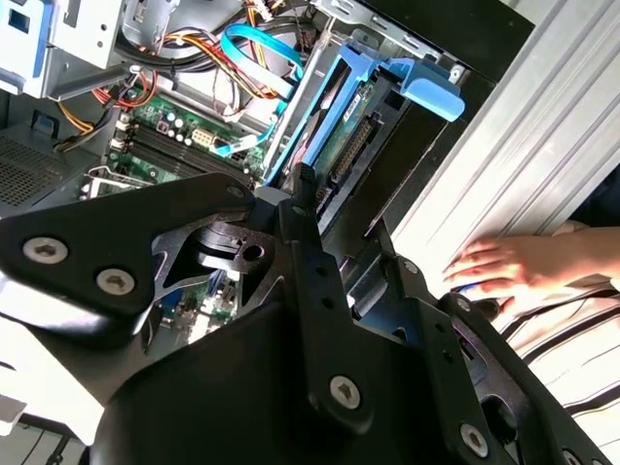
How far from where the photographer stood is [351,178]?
0.133 meters

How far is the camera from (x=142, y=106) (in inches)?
15.16

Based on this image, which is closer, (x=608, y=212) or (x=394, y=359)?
(x=394, y=359)

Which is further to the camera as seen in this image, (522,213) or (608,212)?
(608,212)

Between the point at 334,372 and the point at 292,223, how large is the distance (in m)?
0.055

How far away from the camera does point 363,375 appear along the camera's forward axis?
0.070 metres

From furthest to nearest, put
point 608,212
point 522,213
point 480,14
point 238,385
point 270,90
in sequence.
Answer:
point 608,212
point 522,213
point 270,90
point 480,14
point 238,385

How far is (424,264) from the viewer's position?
50.4cm

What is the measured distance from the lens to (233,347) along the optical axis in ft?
0.232

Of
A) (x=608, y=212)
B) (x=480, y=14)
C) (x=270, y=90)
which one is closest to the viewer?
(x=480, y=14)

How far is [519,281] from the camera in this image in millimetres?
446

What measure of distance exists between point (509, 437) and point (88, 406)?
0.092 m

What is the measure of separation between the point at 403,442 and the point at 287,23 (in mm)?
315

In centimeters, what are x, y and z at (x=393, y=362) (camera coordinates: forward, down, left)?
(8.5, 2.9, -1.8)

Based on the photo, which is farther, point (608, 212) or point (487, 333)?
point (608, 212)

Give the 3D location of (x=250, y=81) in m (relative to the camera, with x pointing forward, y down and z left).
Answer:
(0.320, -0.126, 0.050)

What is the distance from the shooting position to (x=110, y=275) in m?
0.069

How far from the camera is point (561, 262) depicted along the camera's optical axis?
46.3 cm

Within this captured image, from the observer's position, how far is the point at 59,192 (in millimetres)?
353

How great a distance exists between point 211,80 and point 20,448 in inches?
60.55

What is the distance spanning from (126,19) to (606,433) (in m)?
0.850

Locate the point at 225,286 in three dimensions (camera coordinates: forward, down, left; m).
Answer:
(0.491, 0.069, 0.108)

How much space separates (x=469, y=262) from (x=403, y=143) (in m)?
0.391
